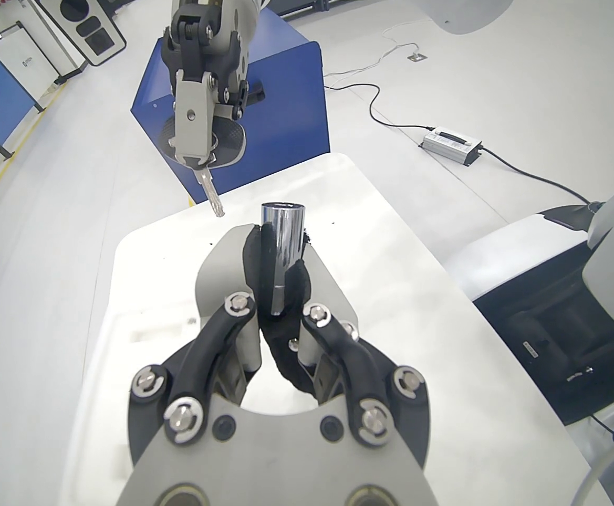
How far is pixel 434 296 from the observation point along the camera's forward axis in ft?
1.271

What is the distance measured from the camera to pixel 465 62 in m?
1.942

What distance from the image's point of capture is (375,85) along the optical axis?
1971 mm

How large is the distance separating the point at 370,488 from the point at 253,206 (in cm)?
54.6

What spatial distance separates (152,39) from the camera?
4.011 metres

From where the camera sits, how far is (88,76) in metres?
3.948

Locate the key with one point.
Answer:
(209, 192)

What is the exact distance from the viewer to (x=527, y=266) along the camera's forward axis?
64.4 centimetres

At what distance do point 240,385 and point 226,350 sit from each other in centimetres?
1.9

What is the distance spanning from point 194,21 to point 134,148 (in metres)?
2.557

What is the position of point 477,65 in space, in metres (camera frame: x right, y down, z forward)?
(1.294, -1.415, 1.887)

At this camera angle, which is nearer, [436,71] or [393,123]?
[393,123]

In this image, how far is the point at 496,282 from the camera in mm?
644

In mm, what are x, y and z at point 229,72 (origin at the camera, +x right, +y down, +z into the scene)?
(-48, -114, 149)

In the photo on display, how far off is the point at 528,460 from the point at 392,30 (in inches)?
136.16

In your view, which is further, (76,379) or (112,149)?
(112,149)

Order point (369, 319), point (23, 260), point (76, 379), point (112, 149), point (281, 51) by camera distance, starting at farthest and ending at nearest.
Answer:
point (112, 149), point (23, 260), point (76, 379), point (281, 51), point (369, 319)

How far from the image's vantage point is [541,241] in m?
0.680
